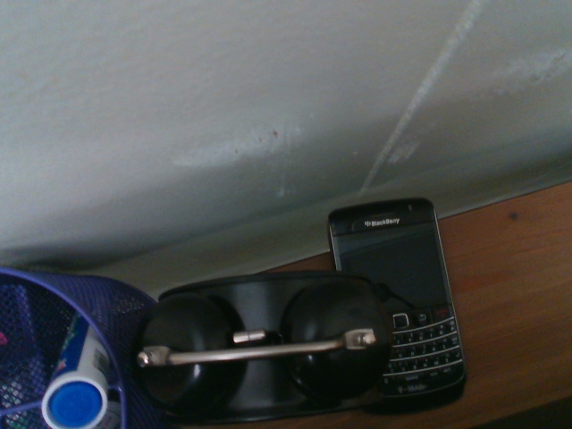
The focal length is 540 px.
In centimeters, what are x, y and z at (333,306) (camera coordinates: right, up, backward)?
(1.6, -3.4, -18.9)

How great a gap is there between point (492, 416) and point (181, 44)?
262 mm

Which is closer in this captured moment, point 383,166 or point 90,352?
point 90,352

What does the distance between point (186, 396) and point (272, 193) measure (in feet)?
0.348

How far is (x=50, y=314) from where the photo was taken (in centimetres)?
23.8

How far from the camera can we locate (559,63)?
188 millimetres

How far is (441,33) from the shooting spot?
0.441ft

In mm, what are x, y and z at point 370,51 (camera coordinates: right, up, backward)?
(20, 38, -132)

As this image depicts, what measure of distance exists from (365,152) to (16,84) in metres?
0.153

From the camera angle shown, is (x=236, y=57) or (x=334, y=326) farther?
(x=334, y=326)

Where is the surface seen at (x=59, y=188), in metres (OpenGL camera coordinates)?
(-0.069, 0.006, -0.165)

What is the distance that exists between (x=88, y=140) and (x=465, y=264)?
0.222m

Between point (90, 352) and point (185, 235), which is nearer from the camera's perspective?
point (90, 352)

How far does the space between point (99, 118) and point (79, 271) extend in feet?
0.671

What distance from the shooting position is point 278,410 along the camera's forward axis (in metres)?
0.194

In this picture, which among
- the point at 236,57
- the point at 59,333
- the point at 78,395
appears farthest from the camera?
the point at 59,333

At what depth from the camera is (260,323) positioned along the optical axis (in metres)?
0.201

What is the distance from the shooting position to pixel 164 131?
0.474 ft

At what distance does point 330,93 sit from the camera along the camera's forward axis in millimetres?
152

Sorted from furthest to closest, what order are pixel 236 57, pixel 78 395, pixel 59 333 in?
pixel 59 333 → pixel 78 395 → pixel 236 57

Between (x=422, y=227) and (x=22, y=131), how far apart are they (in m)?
0.212

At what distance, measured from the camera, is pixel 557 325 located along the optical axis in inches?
11.53

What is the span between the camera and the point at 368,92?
160mm
